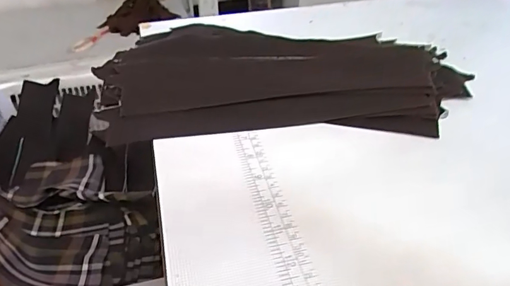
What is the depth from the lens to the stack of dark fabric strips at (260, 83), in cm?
41.3
